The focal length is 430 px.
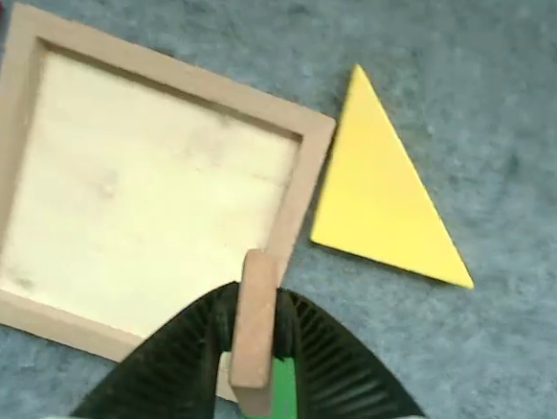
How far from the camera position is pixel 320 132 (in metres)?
0.16

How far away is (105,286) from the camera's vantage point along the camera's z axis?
17.9 centimetres

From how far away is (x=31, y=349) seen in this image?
0.18 metres

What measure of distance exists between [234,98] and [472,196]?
10.3 cm

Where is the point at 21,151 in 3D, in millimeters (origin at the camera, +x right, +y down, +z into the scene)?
(-101, -23, 172)

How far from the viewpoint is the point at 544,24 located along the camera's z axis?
16.7cm

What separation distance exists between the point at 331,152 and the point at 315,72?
3.2 centimetres

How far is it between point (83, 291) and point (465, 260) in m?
0.16

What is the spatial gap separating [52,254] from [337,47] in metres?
0.14

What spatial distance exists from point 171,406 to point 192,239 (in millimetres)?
100

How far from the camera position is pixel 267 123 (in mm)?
165

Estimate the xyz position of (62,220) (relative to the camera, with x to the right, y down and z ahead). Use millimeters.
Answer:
(-87, 4, 176)

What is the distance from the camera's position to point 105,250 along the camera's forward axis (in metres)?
0.18

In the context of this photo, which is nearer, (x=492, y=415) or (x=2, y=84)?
(x=2, y=84)

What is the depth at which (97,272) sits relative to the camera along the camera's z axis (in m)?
0.18

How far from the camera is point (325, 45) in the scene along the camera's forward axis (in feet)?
0.55

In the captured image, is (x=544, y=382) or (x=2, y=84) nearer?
(x=2, y=84)

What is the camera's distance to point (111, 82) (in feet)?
0.55

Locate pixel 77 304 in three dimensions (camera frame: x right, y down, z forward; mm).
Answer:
(-83, 39, 180)

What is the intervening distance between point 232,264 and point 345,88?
8.4 cm
